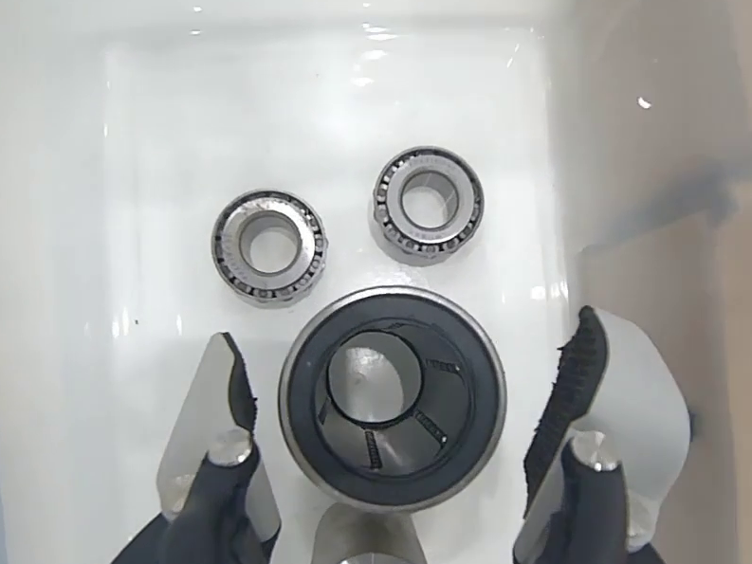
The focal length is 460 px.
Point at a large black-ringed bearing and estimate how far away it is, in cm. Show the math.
Location: (461, 372)
Edges: (392, 287), (392, 510)
Apparent span = 510 - 287 = 223 px
Actual span ≈ 5.1 cm
Depth = focal length × actual span / apparent span = 460 × 5.1 / 223 = 10.5 cm
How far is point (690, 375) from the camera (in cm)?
12.0
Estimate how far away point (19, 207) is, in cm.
15.9
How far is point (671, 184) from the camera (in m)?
0.12
